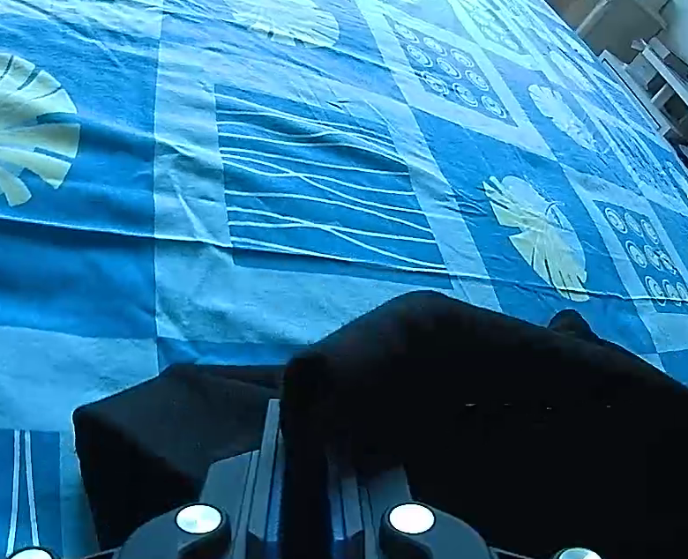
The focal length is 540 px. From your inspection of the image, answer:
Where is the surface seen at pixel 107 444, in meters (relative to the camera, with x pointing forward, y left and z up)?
(0.152, 0.073, -0.052)

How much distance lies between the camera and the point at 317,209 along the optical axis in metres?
0.32

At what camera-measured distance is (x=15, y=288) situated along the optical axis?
0.20 meters

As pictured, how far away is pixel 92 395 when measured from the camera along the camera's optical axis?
0.629 ft

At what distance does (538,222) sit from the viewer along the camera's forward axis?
18.03 inches

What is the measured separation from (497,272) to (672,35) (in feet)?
8.65

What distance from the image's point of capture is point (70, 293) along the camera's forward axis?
212 millimetres

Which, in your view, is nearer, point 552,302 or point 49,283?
point 49,283

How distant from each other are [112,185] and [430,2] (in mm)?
657

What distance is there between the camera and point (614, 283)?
48.0 cm

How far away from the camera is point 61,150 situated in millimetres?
252

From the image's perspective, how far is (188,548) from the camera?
0.07m

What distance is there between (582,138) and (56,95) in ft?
2.19

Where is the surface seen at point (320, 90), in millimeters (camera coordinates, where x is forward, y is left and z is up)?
(406, 17, 148)

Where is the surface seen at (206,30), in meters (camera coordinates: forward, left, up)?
(0.388, 0.106, 0.198)

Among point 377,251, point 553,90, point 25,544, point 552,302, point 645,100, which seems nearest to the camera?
point 25,544

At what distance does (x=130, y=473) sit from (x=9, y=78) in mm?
249

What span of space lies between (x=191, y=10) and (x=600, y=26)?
7.801 feet

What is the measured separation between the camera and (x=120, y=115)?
288 mm

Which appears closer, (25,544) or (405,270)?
(25,544)

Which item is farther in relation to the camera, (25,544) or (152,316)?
(152,316)

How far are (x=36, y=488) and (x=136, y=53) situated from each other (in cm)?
28.8

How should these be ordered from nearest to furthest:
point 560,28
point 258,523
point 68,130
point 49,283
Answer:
point 258,523 < point 49,283 < point 68,130 < point 560,28
